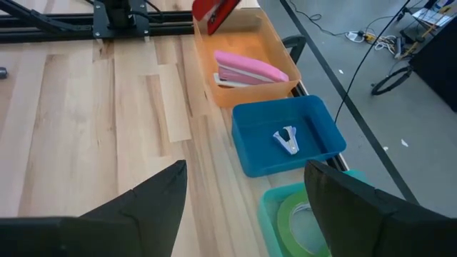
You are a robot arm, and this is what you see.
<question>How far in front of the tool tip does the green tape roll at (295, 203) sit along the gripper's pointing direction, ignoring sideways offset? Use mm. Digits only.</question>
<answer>219</answer>
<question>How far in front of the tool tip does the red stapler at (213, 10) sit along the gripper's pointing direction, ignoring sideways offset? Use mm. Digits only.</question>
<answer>408</answer>
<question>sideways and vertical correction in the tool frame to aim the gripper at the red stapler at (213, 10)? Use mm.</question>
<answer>38 left, then 117 up</answer>
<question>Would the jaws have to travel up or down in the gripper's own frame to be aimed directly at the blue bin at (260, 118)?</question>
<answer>down</answer>
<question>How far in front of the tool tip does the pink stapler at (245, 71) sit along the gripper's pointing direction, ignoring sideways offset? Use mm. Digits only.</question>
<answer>395</answer>
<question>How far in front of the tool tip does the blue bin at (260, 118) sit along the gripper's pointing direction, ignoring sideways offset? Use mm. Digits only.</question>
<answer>350</answer>
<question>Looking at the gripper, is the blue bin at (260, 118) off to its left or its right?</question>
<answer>right</answer>
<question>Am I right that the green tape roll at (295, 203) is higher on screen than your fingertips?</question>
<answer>no</answer>
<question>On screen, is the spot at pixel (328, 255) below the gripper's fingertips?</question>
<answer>yes</answer>
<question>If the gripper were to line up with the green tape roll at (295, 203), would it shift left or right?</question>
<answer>right</answer>
